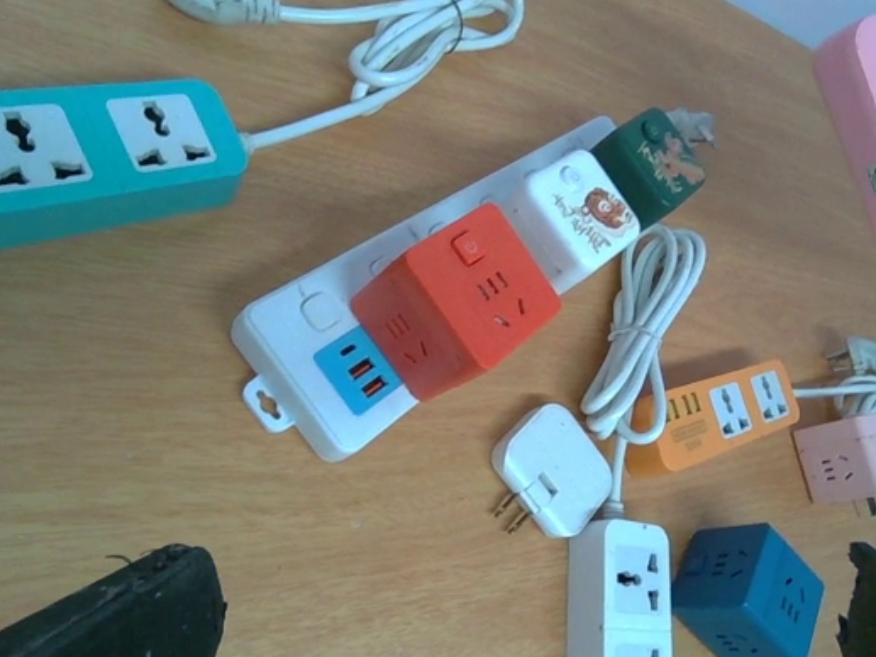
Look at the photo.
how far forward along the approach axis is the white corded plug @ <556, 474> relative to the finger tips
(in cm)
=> roughly 22.6 cm
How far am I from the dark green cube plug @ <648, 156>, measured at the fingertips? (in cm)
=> roughly 32.2 cm
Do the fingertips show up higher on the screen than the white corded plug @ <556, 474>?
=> no
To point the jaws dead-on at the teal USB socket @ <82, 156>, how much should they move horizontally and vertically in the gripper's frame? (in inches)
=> left: 7.0 in and up: 1.1 in
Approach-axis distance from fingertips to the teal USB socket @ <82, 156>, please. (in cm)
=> roughly 19.3 cm
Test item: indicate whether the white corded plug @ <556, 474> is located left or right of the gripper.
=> right
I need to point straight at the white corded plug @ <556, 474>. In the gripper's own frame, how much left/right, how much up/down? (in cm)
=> right: 1.4 cm and down: 14.7 cm
